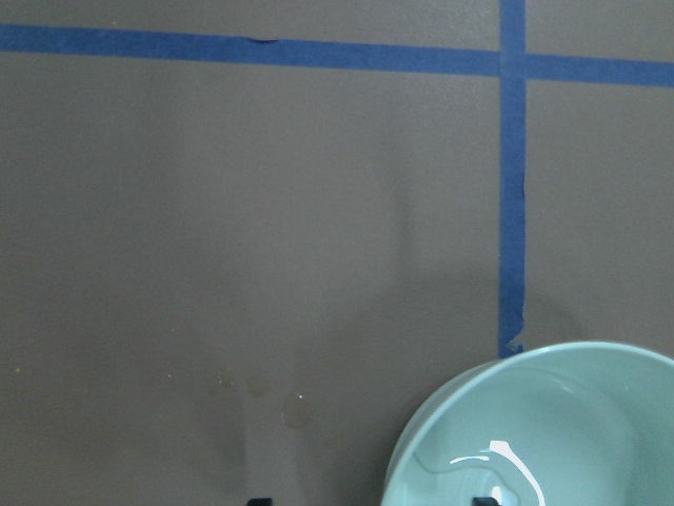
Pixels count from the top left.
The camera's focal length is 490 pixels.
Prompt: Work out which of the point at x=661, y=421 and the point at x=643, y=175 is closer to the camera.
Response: point at x=661, y=421

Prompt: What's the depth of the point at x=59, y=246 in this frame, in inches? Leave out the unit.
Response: 6.8

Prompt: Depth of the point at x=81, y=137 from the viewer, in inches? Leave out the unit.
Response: 6.9

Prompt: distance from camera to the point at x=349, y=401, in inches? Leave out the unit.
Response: 6.9

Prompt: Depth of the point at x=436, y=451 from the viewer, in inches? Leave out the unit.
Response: 6.8

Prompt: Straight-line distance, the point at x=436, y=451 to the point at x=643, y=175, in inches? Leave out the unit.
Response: 5.1

